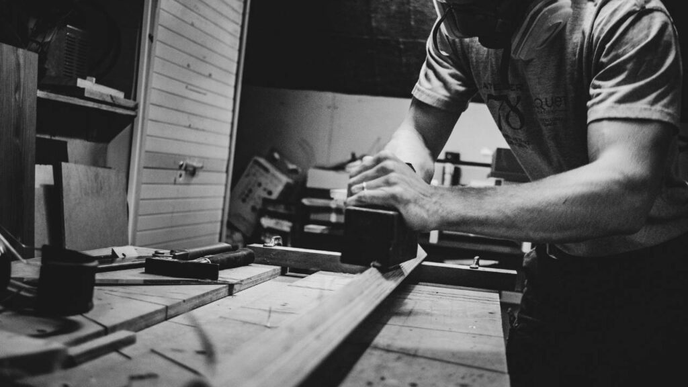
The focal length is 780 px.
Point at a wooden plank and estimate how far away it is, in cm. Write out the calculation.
Location: (420, 275)
Edge pixels: (248, 246), (514, 281)
Apparent size = sqrt((514 - 248)**2 + (281 - 246)**2) = 268 px
Real size ~ 68.6 cm
Distance = focal length * real size / apparent size = 780 * 68.6 / 268 = 199.7 cm
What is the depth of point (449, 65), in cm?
197.2
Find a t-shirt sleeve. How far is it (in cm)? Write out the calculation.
Location: (635, 66)
Edge pixels: (635, 9), (635, 117)
Apparent size = 117 - 9 = 108 px
Real size ~ 21.1 cm
Distance = focal length * real size / apparent size = 780 * 21.1 / 108 = 152.4 cm
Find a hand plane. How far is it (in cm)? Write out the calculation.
Location: (377, 238)
Edge pixels: (344, 228), (417, 247)
Apparent size = sqrt((417 - 344)**2 + (247 - 228)**2) = 75 px
Real size ~ 15.7 cm
Distance = focal length * real size / apparent size = 780 * 15.7 / 75 = 163.3 cm
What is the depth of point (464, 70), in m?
1.97
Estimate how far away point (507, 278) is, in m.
1.97
